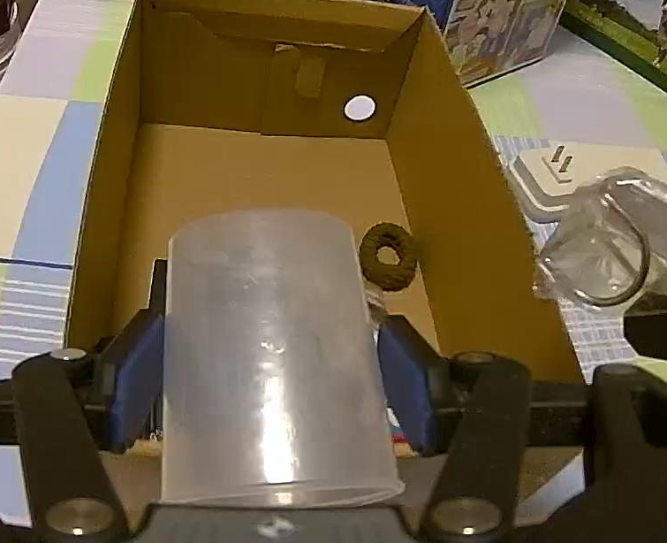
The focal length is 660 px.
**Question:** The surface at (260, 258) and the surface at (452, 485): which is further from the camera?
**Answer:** the surface at (260, 258)

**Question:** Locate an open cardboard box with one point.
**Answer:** (458, 138)

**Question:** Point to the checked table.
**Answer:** (47, 68)

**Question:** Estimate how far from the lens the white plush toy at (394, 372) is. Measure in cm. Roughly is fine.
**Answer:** The camera can't see the white plush toy from here.

